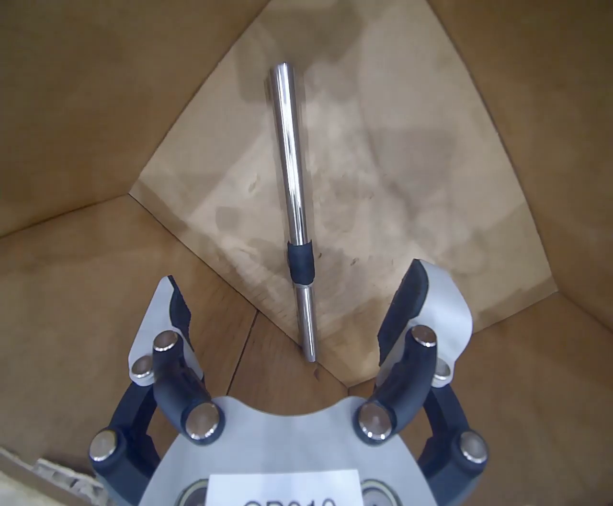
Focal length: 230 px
* **real distance the shiny metal rod at [287, 158] to pixel [200, 343]:** 133 millimeters
* **pixel [286, 281]–pixel [303, 187] distance:** 84 millimeters
* **lens-to-shiny metal rod at [287, 158] distance:** 146 millimeters
* **farther of pixel [303, 187] and pixel [286, 281]:** pixel [286, 281]
* **more remote of pixel [334, 50] and pixel [177, 56]:** pixel [334, 50]
* **farther from viewpoint pixel [59, 368] vs pixel [200, 343]:** pixel [200, 343]
